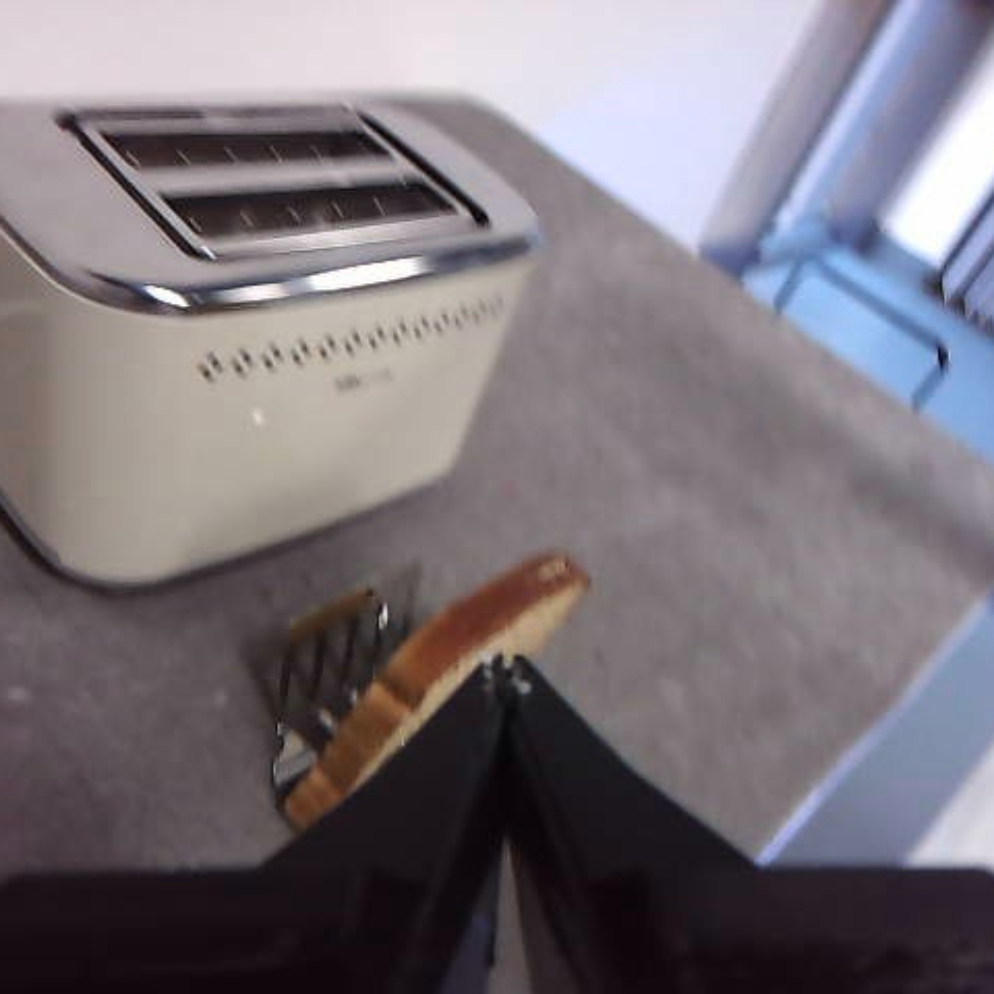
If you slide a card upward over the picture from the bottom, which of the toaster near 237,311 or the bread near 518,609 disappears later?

the toaster

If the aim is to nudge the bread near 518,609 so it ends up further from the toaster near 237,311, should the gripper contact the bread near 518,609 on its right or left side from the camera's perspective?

left

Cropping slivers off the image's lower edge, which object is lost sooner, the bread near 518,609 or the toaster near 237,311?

the bread

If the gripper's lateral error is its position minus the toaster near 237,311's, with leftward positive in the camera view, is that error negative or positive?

negative

